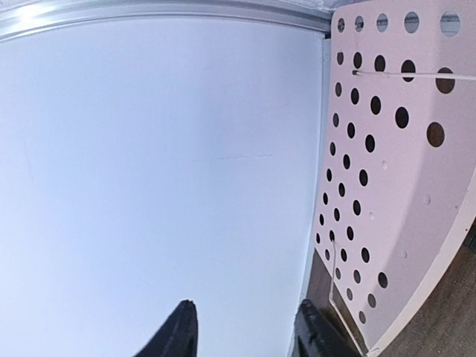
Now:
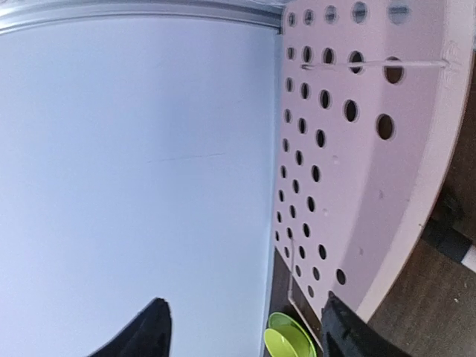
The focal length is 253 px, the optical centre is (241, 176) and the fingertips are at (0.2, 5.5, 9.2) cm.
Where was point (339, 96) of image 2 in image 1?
[390, 102]
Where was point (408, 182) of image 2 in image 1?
[457, 189]
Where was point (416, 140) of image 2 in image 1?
[466, 148]
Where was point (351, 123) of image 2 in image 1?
[401, 130]
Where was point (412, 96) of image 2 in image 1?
[463, 106]
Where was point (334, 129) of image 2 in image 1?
[384, 135]
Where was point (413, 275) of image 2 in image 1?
[450, 282]
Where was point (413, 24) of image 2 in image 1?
[465, 37]
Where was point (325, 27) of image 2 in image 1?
[376, 35]
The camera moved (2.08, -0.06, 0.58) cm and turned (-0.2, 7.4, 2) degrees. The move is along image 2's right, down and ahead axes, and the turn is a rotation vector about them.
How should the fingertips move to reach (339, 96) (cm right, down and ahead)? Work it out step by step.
Match in image 1: (390, 102)
Lens distortion: too large to triangulate
Depth by eye ≈ 21.1 cm
Right of the camera ≈ 8.9 cm
Down from the camera ≈ -7.3 cm
From the fingertips = (right, down, depth) - fingertips = (8.9, -7.3, 21.1) - (0.2, 5.5, 9.2) = (8.7, -12.8, 11.9) cm
Would the fingertips close on that exact spot? no
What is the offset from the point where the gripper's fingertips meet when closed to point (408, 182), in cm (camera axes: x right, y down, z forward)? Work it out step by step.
Match in image 1: (457, 189)
Lens distortion: too large to triangulate
Depth by eye ≈ 15.1 cm
Right of the camera ≈ 11.7 cm
Down from the camera ≈ 0.4 cm
From the fingertips = (right, down, depth) - fingertips = (11.7, 0.4, 15.1) - (0.2, 5.5, 9.2) = (11.5, -5.1, 5.9) cm
Would the fingertips close on that exact spot? no
